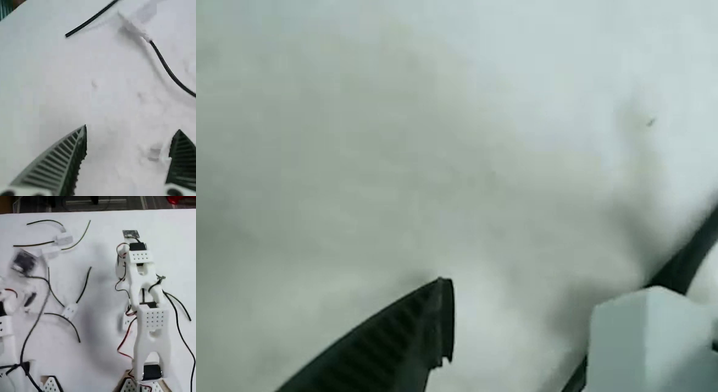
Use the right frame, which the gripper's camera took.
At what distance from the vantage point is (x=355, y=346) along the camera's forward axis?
0.102 meters

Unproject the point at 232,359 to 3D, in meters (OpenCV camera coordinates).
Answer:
(-0.062, 0.045, 0.153)

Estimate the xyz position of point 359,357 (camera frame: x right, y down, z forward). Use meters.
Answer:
(-0.018, 0.029, 0.100)

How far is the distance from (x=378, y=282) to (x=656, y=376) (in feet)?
0.232

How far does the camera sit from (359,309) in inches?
5.67

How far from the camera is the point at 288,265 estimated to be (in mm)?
142

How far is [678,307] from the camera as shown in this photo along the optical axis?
0.120m

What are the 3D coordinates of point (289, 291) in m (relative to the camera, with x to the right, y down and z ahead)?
(-0.043, 0.025, 0.144)

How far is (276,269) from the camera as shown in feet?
0.467

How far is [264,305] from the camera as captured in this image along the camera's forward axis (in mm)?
146

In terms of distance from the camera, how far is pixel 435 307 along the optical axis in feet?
0.379

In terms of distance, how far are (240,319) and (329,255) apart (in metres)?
0.032

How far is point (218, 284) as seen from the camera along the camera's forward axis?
0.475 feet

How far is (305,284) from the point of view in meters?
0.143
